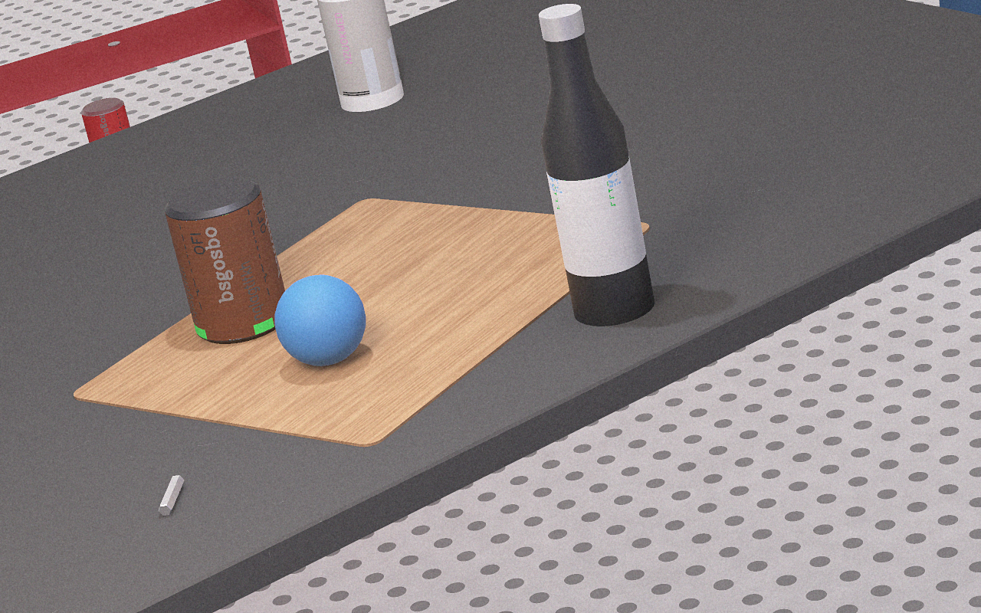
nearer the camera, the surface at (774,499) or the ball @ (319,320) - The ball @ (319,320)
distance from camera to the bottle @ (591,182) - 1.8 meters
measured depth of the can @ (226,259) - 1.9 meters
